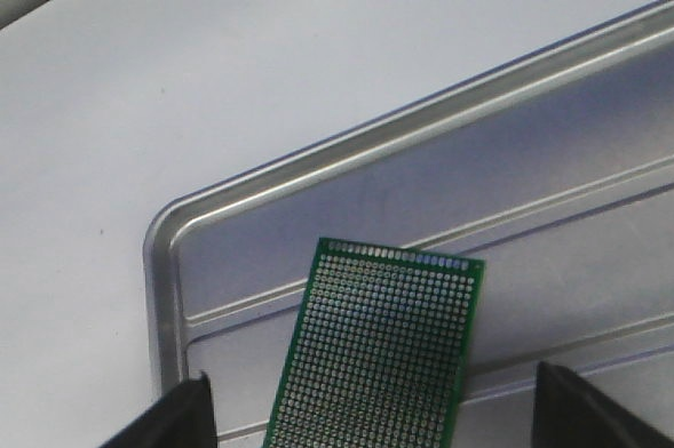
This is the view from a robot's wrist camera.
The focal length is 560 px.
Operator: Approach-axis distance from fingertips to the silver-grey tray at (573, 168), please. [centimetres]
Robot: 8.3 cm
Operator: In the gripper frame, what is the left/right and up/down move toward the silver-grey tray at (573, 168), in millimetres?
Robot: right: 64 mm / up: 35 mm
